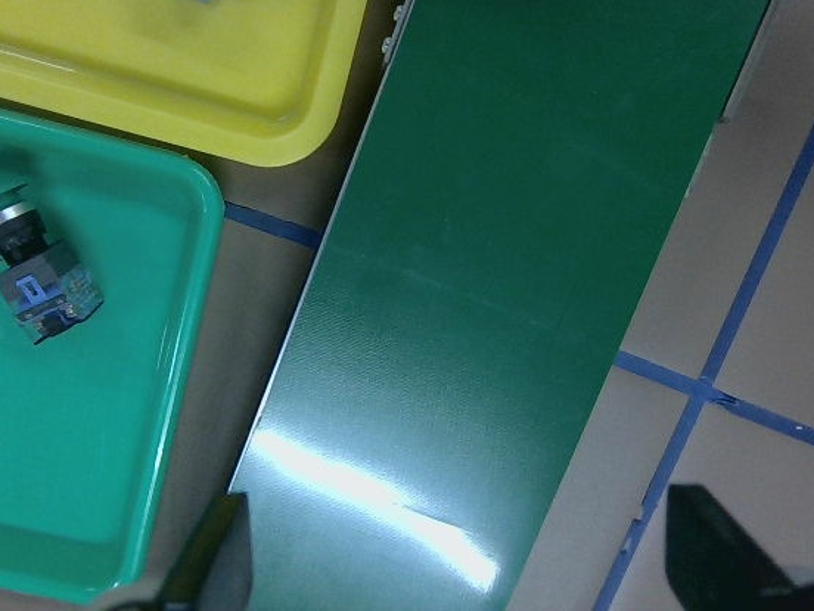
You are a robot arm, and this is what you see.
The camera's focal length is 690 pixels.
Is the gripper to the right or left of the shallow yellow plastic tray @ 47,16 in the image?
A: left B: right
B: right
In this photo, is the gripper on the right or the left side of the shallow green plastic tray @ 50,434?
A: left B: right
B: right
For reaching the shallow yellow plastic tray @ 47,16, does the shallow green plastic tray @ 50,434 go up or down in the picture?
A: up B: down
A: up
